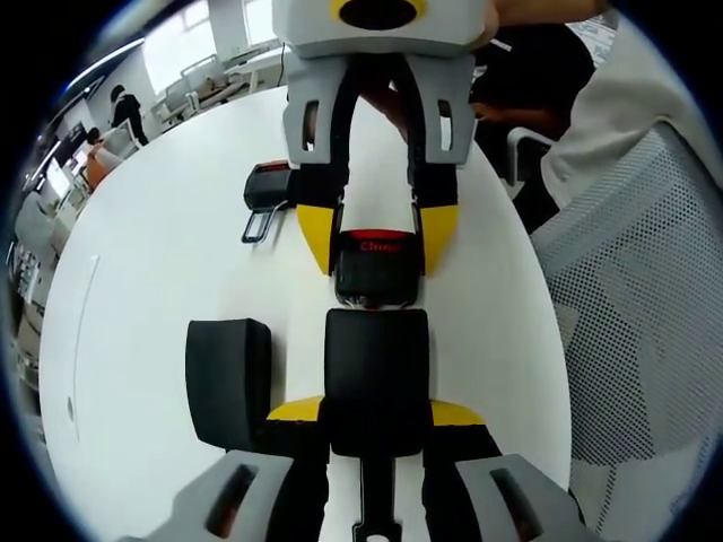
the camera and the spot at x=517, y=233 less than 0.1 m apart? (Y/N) N
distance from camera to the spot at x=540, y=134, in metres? 0.51 m
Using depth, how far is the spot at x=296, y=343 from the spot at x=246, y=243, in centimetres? 9 cm
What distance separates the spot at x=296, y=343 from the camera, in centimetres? 14 cm
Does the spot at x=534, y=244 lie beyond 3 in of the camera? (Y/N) Y
